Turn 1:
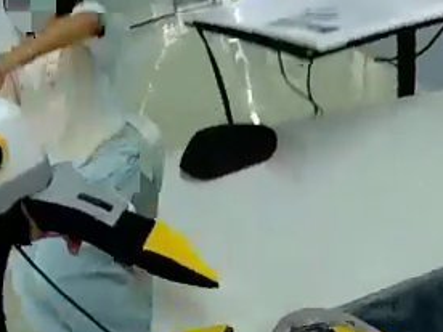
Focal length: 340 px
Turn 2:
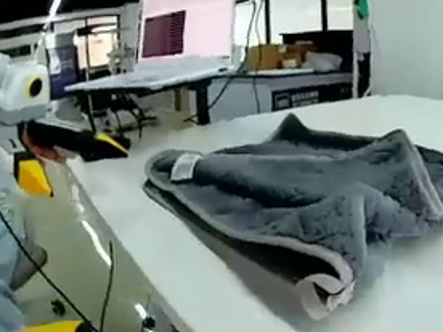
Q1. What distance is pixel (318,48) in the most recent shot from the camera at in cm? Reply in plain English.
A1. That's 336.9 cm.

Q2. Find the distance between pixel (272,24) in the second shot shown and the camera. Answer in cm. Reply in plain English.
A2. Looks like 440.9 cm.

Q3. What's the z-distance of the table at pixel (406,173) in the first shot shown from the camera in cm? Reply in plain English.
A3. 26.9 cm.

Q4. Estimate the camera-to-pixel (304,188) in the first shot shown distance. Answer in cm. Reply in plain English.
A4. Around 29.0 cm.

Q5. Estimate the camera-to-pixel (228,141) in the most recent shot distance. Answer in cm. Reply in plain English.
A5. Depth: 62.0 cm.

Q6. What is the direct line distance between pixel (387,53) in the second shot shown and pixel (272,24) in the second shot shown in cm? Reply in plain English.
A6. Approximately 222.5 cm.

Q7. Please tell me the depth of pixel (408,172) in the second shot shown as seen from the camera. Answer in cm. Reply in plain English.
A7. Roughly 23.7 cm from the viewpoint.

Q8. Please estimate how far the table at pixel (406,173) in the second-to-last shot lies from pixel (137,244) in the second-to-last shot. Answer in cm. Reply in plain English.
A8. It comes to 23.2 cm.

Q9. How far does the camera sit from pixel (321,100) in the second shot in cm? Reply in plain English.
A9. Close to 261.1 cm.

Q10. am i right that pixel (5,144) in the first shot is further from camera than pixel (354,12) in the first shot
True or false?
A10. False

